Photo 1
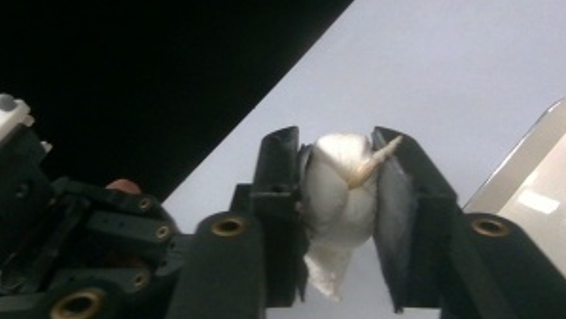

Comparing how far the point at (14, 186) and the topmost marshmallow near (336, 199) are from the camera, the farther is the point at (14, 186).
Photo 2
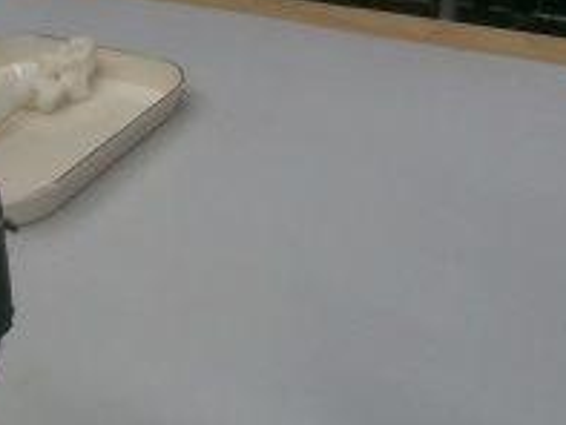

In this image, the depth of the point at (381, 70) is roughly 0.39 m.
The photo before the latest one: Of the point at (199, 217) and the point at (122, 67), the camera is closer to the point at (199, 217).
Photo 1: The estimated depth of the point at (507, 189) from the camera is 0.24 m.
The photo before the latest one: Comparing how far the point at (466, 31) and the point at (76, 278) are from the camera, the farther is the point at (466, 31).
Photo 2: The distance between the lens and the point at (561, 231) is 0.27 m.
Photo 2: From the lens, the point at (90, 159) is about 0.27 m away.
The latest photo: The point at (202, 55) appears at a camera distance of 0.40 m.
